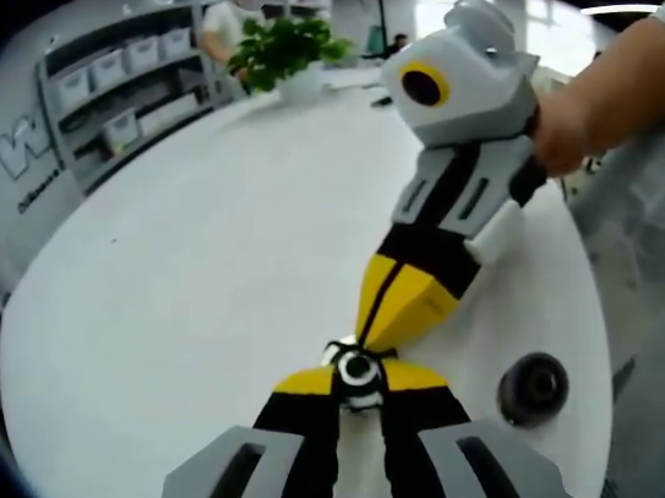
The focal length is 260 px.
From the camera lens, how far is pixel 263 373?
144 millimetres

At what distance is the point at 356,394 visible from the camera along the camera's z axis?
0.115 metres

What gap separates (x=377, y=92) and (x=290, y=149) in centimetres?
47.3

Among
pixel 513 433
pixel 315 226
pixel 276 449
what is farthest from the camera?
pixel 315 226

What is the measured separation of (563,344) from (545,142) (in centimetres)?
13.2

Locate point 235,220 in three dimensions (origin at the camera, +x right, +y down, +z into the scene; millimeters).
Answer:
(-107, -30, 272)

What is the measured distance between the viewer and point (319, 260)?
208 mm

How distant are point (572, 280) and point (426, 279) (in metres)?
0.157

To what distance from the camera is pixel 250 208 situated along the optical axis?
28.4 cm

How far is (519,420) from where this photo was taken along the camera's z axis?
8.6 cm

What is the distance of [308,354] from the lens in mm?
151

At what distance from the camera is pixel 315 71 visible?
2.086 feet

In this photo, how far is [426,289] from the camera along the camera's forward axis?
0.342 ft

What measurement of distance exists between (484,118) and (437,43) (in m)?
0.044

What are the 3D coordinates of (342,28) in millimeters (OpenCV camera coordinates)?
(70, -3593, 3124)

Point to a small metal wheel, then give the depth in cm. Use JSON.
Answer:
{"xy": [356, 368], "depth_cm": 12.5}

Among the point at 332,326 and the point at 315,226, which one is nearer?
the point at 332,326

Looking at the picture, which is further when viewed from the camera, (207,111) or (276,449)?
(207,111)
